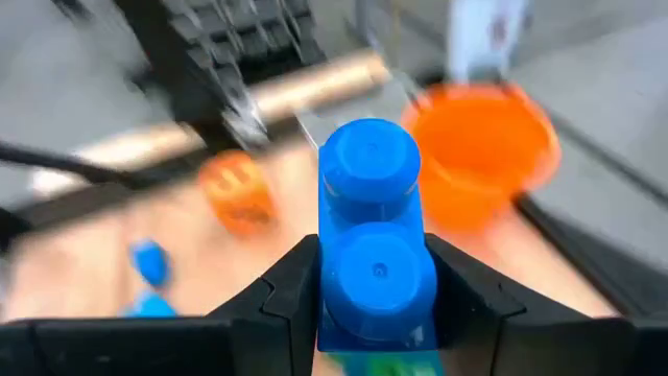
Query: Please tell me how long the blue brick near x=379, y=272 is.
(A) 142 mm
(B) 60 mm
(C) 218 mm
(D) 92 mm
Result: (B)
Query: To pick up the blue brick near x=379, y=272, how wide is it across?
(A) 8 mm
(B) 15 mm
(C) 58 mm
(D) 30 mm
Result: (D)
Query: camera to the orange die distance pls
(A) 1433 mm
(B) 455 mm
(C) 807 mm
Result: (B)
